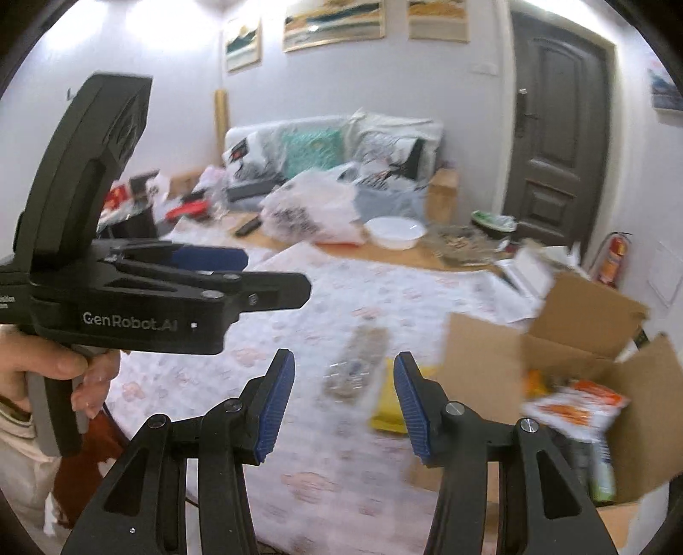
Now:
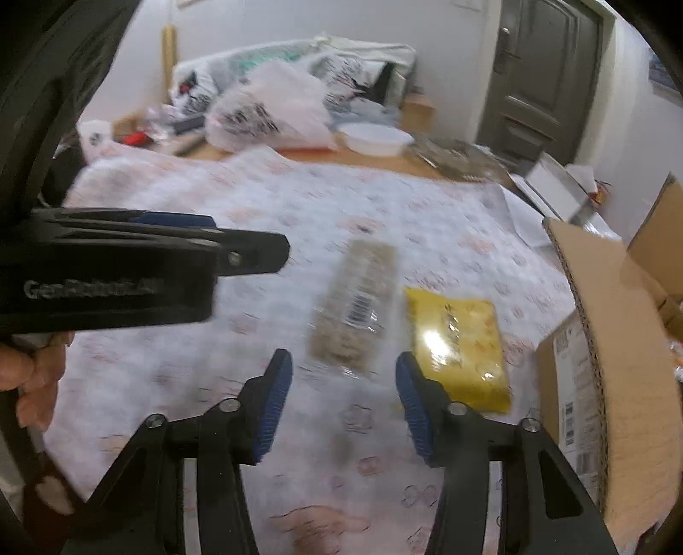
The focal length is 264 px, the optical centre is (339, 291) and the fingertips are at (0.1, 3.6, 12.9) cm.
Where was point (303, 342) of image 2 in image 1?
[319, 386]
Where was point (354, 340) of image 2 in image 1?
[351, 386]
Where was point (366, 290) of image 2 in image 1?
[362, 358]
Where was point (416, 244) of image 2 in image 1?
[407, 327]
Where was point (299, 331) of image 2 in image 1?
[318, 379]
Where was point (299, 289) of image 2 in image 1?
[320, 355]
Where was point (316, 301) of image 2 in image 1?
[329, 363]
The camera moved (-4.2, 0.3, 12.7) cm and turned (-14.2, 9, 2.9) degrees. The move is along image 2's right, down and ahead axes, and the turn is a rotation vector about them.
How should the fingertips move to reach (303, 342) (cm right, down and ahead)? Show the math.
In image 1: (319, 386)
Lens distortion: too large to triangulate
Depth: about 17.6 cm
Right of the camera = (x - centre x) * depth / focal length = (303 - 339) * 17.6 / 264 = -2.4 cm
Down from the camera = (y - centre y) * depth / focal length = (342 - 291) * 17.6 / 264 = 3.4 cm
Offset = (right, down, depth) - fingertips = (-2.4, 3.4, 17.6) - (0.1, 3.6, 12.9) = (-2.5, -0.2, 4.7) cm
Is that point where the fingertips would close? no
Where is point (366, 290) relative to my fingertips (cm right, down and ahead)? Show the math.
In image 1: (362, 358)
Lens distortion: small
Without the rotation = (362, 358) rotated by (14.2, -9, -2.9) degrees = (322, 291)
Shift in x = 322 - 366 = -44 px
Pixels from centre = 322 - 339 = -17 px
Depth = (focal length * move right - pixels from centre * move ahead) / shift = (264 * (-4.2) - (-17) * 12.7) / (-44) = (-1108.8 - (-215.9)) / (-44) = -892.9 / (-44) = 20.3 cm
Right of the camera = (x - centre x) * depth / focal length = (366 - 339) * 20.3 / 264 = 2.1 cm
Down from the camera = (y - centre y) * depth / focal length = (290 - 291) * 20.3 / 264 = -0.1 cm
Offset = (right, down, depth) - fingertips = (2.1, -0.1, 20.3) - (0.1, 3.6, 12.9) = (2.0, -3.7, 7.4) cm
Is that point where the fingertips would close? no
